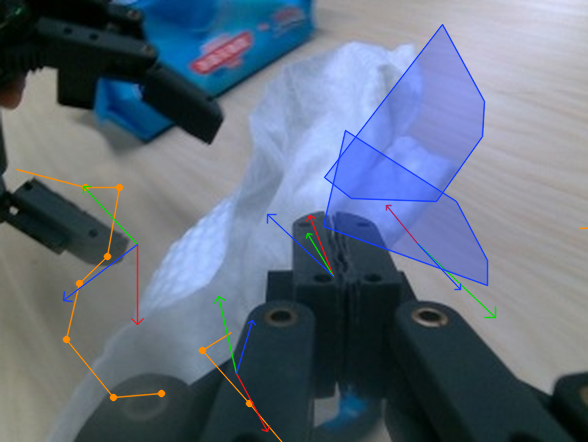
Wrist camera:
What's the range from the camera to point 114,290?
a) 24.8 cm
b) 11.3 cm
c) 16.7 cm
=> a) 24.8 cm
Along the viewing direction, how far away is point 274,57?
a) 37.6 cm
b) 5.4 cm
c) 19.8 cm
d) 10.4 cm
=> a) 37.6 cm
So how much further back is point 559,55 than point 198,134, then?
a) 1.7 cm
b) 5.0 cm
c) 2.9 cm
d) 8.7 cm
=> d) 8.7 cm
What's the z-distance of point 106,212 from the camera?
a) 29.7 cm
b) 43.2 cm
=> a) 29.7 cm
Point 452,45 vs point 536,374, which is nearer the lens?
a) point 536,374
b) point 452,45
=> a) point 536,374
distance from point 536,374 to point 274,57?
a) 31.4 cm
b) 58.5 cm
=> a) 31.4 cm
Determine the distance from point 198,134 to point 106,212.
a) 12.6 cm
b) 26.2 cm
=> a) 12.6 cm
